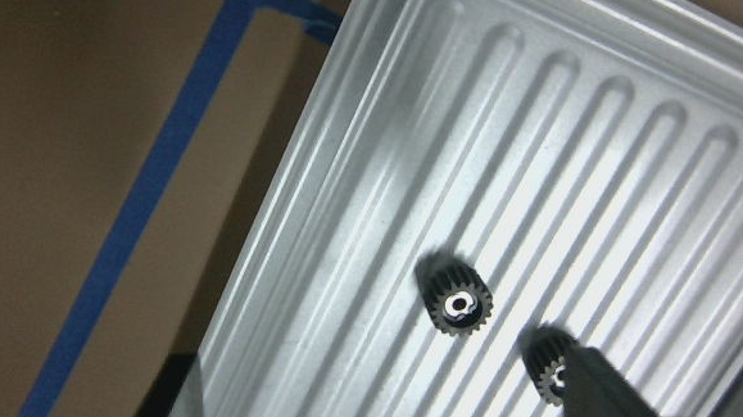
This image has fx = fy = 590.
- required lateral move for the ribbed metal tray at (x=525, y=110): right
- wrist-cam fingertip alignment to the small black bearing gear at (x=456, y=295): right by 2.9 cm, then up by 0.5 cm
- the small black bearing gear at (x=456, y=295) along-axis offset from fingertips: 4.1 cm
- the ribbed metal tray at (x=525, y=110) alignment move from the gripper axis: right by 4.9 cm, then up by 6.8 cm
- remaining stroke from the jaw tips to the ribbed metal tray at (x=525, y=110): 3.8 cm
